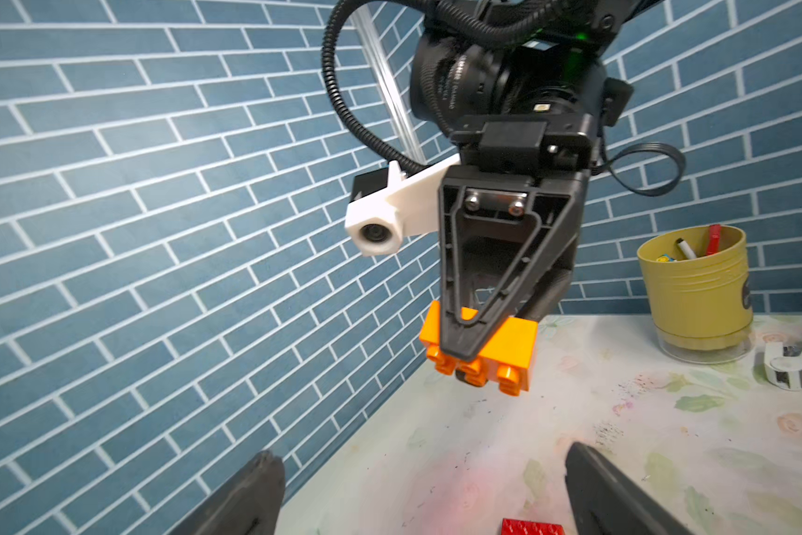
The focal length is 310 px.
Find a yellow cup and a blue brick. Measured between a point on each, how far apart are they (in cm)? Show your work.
Yellow cup: at (699, 294), depth ≈ 40.8 cm
Blue brick: at (158, 226), depth ≈ 48.2 cm
Gap across the image ≈ 77.1 cm
Depth gap = 48.2 - 40.8 = 7.4 cm
Distance = √(gap across the image² + depth gap²) = √(77.1² + 7.4²) = 77.5 cm
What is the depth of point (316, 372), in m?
0.620
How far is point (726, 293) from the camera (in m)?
0.399
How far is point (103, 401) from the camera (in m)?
0.429
